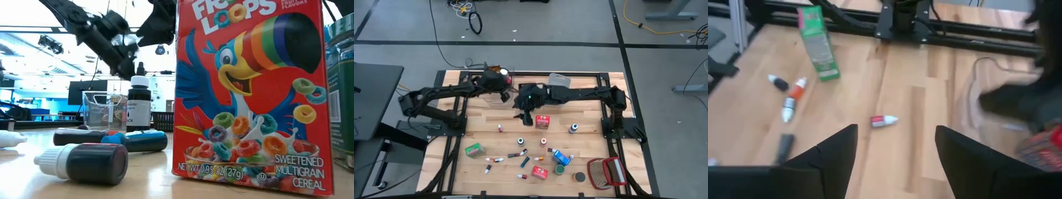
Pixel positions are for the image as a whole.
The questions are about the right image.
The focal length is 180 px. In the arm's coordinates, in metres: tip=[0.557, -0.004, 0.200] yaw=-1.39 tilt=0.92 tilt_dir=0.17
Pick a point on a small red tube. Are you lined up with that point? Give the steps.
Small red tube: at (884, 120)
Going straight down, the gripper lands at: (889, 181)
Gap right in the image ≈ -0.007 m
Gap up in the image ≈ 0.098 m
Image right, in the arm's axes = (cos(yaw), sin(yaw)) = (cos(-1.39), sin(-1.39)) = (0.180, -0.984)
Image up, in the arm's axes = (-sin(yaw), cos(yaw)) = (0.984, 0.180)
Move = gap right · image right + gap up · image up = -0.007 · (0.180, -0.984) + 0.098 · (0.984, 0.180) = (0.095, 0.025) m
New position = tip + move = (0.557, -0.004) + (0.095, 0.025) = (0.652, 0.021) m
Length of the move = √(0.095² + 0.025²) = 0.098 m
Lined up (within 0.02 m)? 0.098 ≥ 0.02, so no
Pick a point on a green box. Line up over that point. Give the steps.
Green box: at (819, 50)
Going straight down, the gripper lands at: (889, 181)
Gap right in the image ≈ -0.121 m
Gap up in the image ≈ 0.193 m
Image right, in the arm's axes = (cos(yaw), sin(yaw)) = (cos(-1.39), sin(-1.39)) = (0.180, -0.984)
Image up, in the arm's axes = (-sin(yaw), cos(yaw)) = (0.984, 0.180)
Move = gap right · image right + gap up · image up = -0.121 · (0.180, -0.984) + 0.193 · (0.984, 0.180) = (0.168, 0.154) m
New position = tip + move = (0.557, -0.004) + (0.168, 0.154) = (0.725, 0.150) m
Length of the move = √(0.168² + 0.154²) = 0.228 m
Lined up before moving (within 0.02 m)? 0.228 ≥ 0.02, so no
